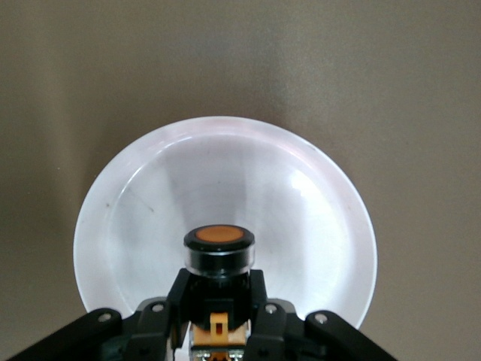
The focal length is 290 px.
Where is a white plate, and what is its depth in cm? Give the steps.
Location: (198, 172)
Edge pixels: (79, 212), (371, 225)
Size in pixels = √((371 − 79)² + (225 − 212)²) = 292 px
Actual size ≈ 17.6 cm
Distance from the camera = focal length × actual size / size in pixels = 290 × 17.6 / 292 = 17.5 cm
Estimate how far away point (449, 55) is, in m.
0.17
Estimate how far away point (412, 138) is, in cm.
17.5
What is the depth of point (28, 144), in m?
0.18
